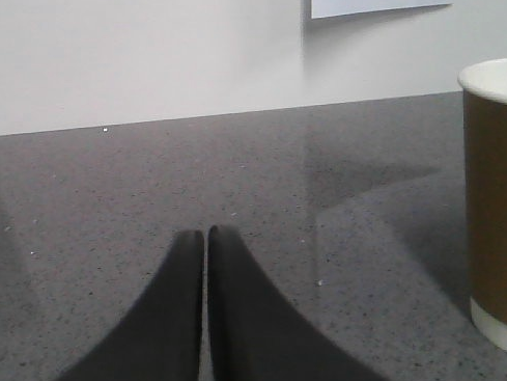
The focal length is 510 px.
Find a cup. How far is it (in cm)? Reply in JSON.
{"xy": [506, 217], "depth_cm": 23.2}
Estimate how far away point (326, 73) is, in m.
0.659
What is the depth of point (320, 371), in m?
0.064
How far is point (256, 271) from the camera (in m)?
0.094
